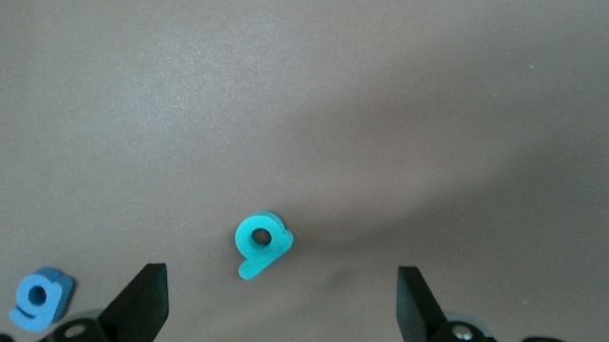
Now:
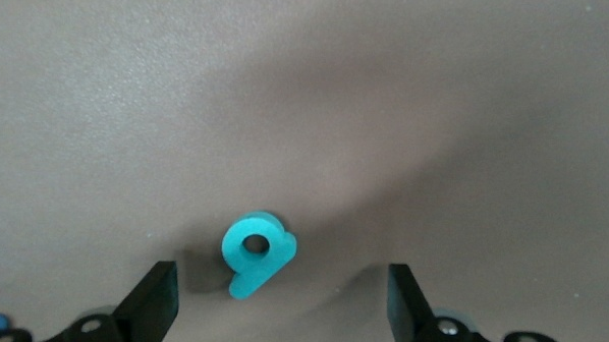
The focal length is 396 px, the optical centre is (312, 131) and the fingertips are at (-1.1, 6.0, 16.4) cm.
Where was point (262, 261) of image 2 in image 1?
[265, 250]
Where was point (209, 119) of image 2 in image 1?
[232, 138]
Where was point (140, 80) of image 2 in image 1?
[184, 106]
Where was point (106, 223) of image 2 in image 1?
[150, 213]
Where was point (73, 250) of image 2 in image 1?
[125, 232]
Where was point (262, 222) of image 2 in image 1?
[267, 219]
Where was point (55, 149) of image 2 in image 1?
[118, 153]
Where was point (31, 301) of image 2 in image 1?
[90, 268]
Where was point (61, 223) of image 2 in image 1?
[118, 210]
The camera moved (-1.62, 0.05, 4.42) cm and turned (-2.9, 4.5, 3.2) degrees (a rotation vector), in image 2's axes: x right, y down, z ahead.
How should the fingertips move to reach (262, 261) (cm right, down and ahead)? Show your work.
Match in image 1: (265, 250)
Lens distortion: small
Corrected for the turn = (265, 250) rotated by (2.9, -4.5, -3.2) degrees = (240, 233)
Disparity in y = 233 − 261 = -28 px
Pixels from centre = 233 − 131 = 102 px
Depth = (focal length × move down − pixels from centre × move ahead) ÷ disparity = (396 × 0.05 − 102 × 4.42) ÷ (-28) = (19.8 − 450.84) ÷ (-28) = -431.04 ÷ (-28) = 15.4 cm
Right of the camera = (x − centre x) × depth ÷ focal length = (262 − 312) × 15.4 ÷ 396 = -1.9 cm
Down from the camera = (y − centre y) × depth ÷ focal length = (261 − 131) × 15.4 ÷ 396 = 5.1 cm
From the fingertips = (right, down, depth) − fingertips = (-1.9, 5.1, 15.4) − (-1.1, 6.0, 16.4) = (-0.8, -0.9, -1.0) cm
If I closed now, would that point be between the fingertips? maybe
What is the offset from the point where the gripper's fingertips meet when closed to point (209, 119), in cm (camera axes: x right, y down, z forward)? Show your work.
Match in image 1: (232, 138)
Lens distortion: small
Corrected for the turn = (232, 138) rotated by (2.9, -4.5, -3.2) degrees = (199, 123)
Disparity in x = 199 − 209 = -10 px
Pixels from centre = 199 − 312 = -113 px
Depth = (focal length × move right − pixels from centre × move ahead) ÷ disparity = (396 × (-1.62) − (-113) × 4.42) ÷ (-10) = (-641.52 − (-499.46)) ÷ (-10) = -142.06 ÷ (-10) = 14.2 cm
Right of the camera = (x − centre x) × depth ÷ focal length = (209 − 312) × 14.2 ÷ 396 = -3.7 cm
Down from the camera = (y − centre y) × depth ÷ focal length = (119 − 131) × 14.2 ÷ 396 = -0.4 cm
From the fingertips = (right, down, depth) − fingertips = (-3.7, -0.4, 14.2) − (-1.1, 6.0, 16.4) = (-2.6, -6.4, -2.2) cm
If I closed now, would that point be between the fingertips? no
